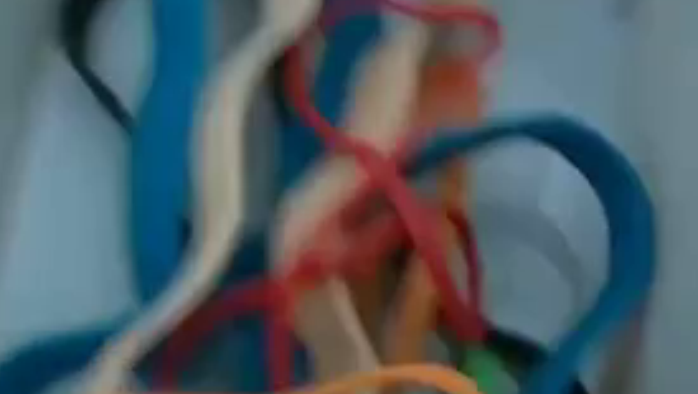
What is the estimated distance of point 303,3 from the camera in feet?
0.508

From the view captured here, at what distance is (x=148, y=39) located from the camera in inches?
7.24

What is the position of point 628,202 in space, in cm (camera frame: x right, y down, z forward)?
(5.1, 0.1, 14.9)

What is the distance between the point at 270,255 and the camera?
14.5cm

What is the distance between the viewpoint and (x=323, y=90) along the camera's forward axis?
0.521 feet

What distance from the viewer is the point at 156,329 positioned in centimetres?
13.8

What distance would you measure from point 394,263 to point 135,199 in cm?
4.9

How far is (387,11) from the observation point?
16.6 centimetres

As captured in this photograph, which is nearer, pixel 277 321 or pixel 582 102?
pixel 277 321

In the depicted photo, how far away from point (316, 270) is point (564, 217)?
63 mm

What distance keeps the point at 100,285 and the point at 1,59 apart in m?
0.047

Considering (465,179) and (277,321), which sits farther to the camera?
(465,179)

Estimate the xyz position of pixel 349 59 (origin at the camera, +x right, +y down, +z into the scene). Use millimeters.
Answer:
(0, -26, 162)

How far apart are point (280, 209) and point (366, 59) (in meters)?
0.034

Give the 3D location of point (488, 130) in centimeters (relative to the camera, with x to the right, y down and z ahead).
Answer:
(2.6, -1.2, 15.3)

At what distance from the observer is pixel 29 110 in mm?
178

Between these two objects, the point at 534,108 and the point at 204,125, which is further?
the point at 534,108

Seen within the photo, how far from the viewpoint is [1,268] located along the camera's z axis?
0.559 ft

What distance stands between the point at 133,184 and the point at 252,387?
1.75 inches

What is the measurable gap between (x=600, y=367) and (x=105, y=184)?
10.9 centimetres

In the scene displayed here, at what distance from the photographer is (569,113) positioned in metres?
0.180
